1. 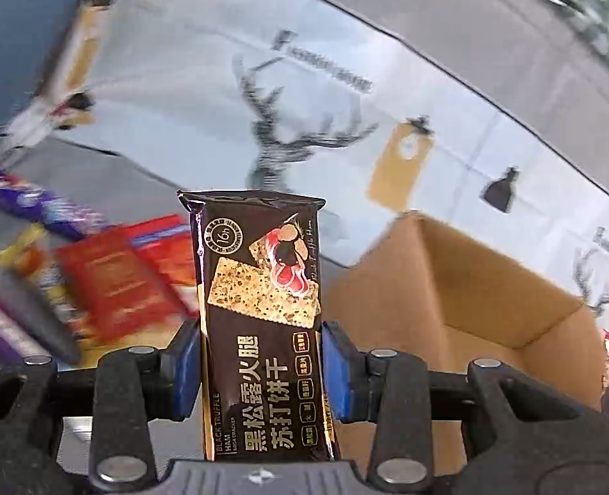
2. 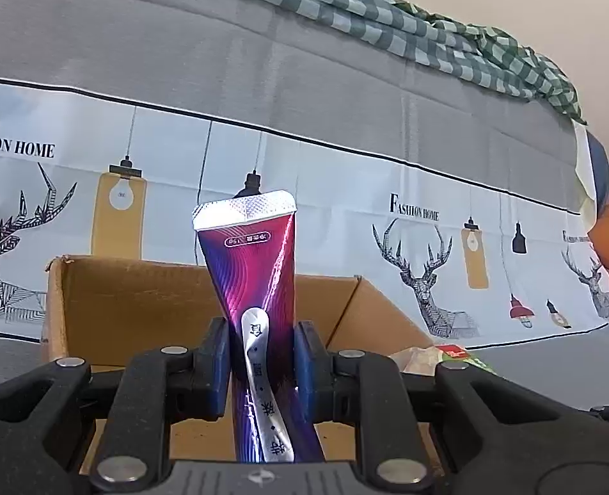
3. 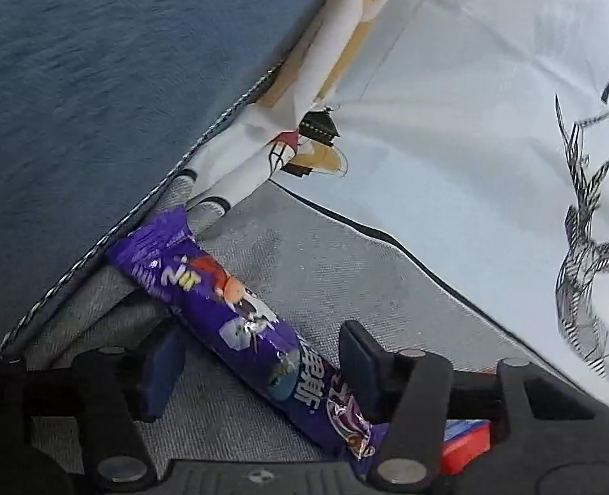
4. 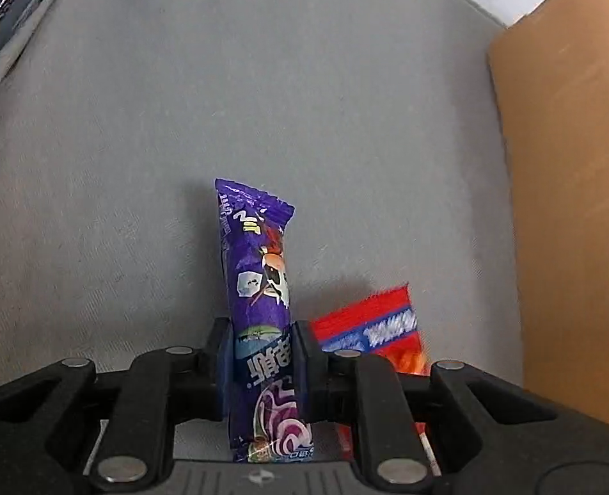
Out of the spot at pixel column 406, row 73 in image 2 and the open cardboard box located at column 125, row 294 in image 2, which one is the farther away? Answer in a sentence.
From the camera's viewpoint, the farther of the spot at pixel column 406, row 73 in image 2 and the open cardboard box located at column 125, row 294 in image 2 is the spot at pixel column 406, row 73 in image 2.
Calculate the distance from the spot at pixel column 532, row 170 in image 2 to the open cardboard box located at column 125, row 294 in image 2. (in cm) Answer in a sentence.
Between the spot at pixel column 532, row 170 in image 2 and the open cardboard box located at column 125, row 294 in image 2, the distance is 95.8 cm.
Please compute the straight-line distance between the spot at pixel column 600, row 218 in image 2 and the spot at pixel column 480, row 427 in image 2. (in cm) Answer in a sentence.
The spot at pixel column 600, row 218 in image 2 and the spot at pixel column 480, row 427 in image 2 are 146.2 cm apart.
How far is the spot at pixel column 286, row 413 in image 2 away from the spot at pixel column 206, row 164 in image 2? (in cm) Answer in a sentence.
A string stretched from the spot at pixel column 286, row 413 in image 2 to the spot at pixel column 206, row 164 in image 2 would measure 49.3 cm.
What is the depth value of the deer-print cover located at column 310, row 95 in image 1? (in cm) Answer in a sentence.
The photo places the deer-print cover located at column 310, row 95 in image 1 at a depth of 54.1 cm.
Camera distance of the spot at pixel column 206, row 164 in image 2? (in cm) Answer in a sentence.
From where the picture was taken, the spot at pixel column 206, row 164 in image 2 is about 58.6 cm away.
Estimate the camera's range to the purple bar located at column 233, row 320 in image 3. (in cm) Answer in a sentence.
From the look of it, the purple bar located at column 233, row 320 in image 3 is 14.8 cm from the camera.
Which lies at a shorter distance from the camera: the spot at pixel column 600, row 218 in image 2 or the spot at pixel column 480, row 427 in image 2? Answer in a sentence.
Between the spot at pixel column 600, row 218 in image 2 and the spot at pixel column 480, row 427 in image 2, the one that comes first in depth is the spot at pixel column 480, row 427 in image 2.
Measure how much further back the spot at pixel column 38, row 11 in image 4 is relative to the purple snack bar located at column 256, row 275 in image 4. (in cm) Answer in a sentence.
The depth of the spot at pixel column 38, row 11 in image 4 minus the depth of the purple snack bar located at column 256, row 275 in image 4 comes out to 3.5 cm.
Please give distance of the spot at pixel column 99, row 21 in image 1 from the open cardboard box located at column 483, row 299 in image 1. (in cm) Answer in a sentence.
The distance from the spot at pixel column 99, row 21 in image 1 to the open cardboard box located at column 483, row 299 in image 1 is 47.1 cm.
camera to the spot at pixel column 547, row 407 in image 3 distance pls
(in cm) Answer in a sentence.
The camera is separated from the spot at pixel column 547, row 407 in image 3 by 7.8 cm.
